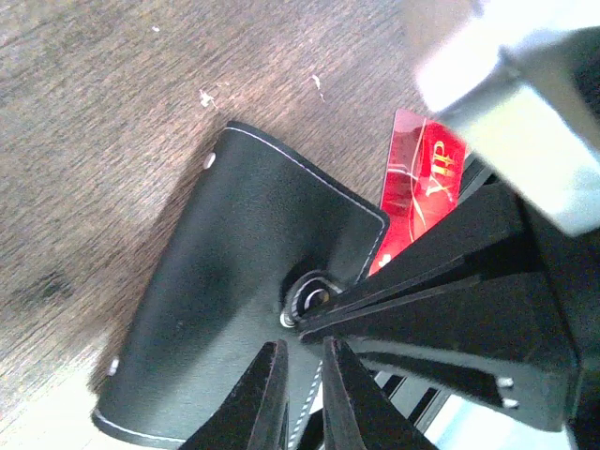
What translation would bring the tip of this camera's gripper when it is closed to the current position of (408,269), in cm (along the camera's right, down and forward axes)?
(2.9, -2.3, 0.9)

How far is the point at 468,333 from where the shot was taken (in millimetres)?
81

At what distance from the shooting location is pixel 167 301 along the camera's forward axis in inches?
4.65

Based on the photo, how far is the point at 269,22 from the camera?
13.9cm

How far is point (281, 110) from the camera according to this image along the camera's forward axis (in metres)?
0.14

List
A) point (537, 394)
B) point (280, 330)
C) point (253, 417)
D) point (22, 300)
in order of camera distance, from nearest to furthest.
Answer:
point (253, 417), point (537, 394), point (22, 300), point (280, 330)

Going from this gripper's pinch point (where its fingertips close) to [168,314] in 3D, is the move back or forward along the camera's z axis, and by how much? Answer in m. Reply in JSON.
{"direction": "forward", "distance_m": 0.023}

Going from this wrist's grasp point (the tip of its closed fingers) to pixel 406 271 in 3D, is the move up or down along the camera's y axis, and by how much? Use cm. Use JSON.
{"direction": "up", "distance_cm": 2.2}

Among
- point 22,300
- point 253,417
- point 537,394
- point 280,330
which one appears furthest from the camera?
point 280,330

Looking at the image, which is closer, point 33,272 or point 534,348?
point 534,348

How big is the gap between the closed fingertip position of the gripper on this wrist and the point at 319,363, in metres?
0.06

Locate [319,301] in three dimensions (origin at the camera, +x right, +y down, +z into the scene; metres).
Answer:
(0.006, 0.027, 0.137)

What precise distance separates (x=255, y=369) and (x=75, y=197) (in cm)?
8.2

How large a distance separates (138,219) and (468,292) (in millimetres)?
103

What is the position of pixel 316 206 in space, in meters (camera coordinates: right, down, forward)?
(0.005, -0.008, 0.138)

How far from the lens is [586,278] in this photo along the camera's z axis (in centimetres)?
7.3

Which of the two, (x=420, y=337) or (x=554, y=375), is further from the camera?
(x=420, y=337)

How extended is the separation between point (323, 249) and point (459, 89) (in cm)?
10.6

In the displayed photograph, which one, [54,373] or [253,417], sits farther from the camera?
[54,373]

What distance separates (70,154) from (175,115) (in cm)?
3.5

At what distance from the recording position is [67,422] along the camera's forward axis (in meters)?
0.12

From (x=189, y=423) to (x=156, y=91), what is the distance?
0.12m

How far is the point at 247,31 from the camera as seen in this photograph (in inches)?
5.30

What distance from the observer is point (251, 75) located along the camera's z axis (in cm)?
13.7

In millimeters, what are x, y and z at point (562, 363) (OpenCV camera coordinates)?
(48, 25, 67)

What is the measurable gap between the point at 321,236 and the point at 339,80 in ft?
0.23

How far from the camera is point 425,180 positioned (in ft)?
0.61
